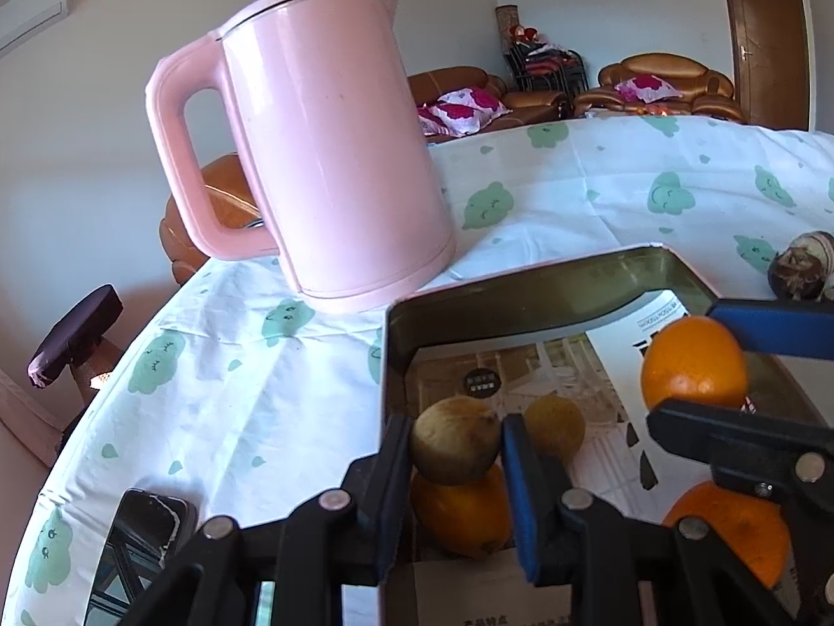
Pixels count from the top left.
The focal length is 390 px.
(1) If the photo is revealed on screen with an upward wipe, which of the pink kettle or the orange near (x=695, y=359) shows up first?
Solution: the orange
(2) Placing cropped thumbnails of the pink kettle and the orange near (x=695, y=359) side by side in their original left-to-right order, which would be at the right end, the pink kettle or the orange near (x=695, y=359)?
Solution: the orange
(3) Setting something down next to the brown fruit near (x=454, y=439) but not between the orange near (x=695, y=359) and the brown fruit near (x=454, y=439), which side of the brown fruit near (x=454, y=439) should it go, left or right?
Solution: left
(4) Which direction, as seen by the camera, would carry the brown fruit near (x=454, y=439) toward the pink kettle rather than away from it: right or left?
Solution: left
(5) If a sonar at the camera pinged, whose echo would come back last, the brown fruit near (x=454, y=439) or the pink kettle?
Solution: the pink kettle
